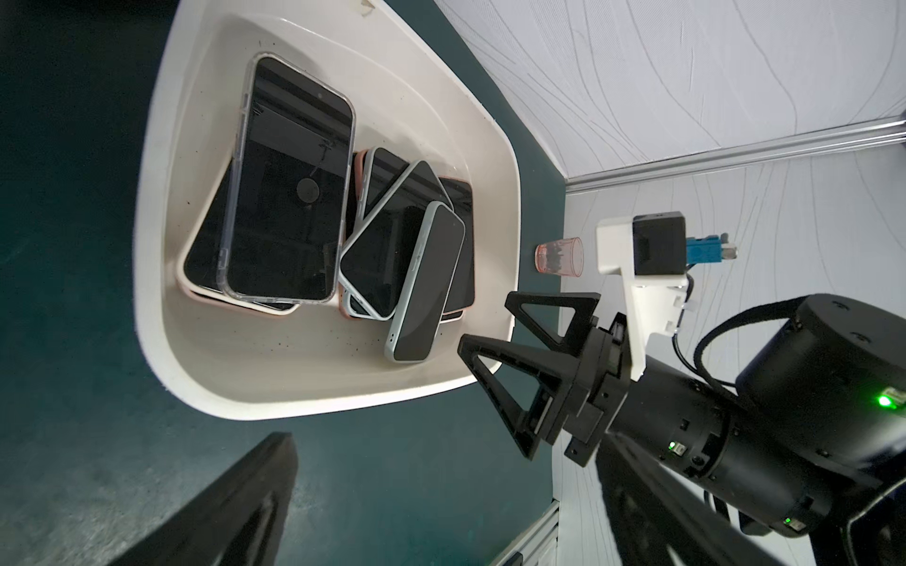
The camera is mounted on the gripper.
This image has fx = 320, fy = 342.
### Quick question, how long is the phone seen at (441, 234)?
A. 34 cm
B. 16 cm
B.

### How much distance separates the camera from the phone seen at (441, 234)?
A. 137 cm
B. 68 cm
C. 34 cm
C.

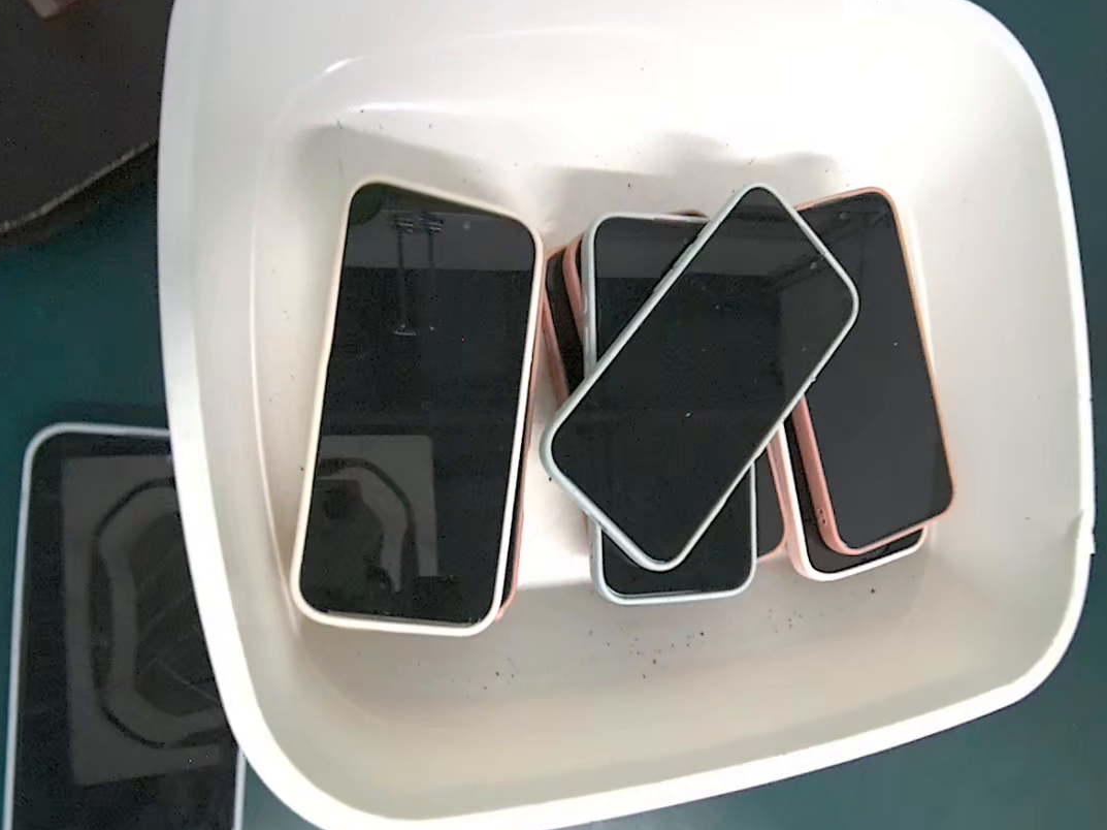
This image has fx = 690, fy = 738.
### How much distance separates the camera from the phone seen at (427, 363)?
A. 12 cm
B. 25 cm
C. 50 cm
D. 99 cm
B.

